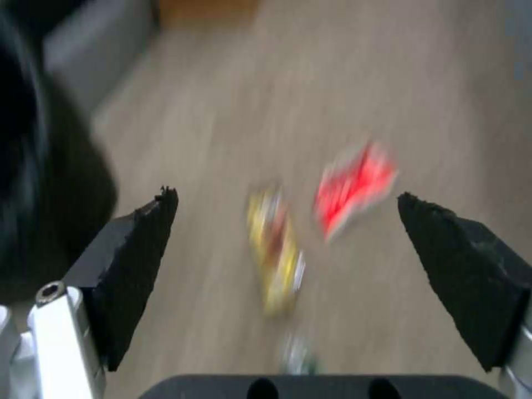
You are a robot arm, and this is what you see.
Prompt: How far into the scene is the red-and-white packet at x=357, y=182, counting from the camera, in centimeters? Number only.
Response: 48.9

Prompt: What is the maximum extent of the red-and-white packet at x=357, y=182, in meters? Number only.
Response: 0.163

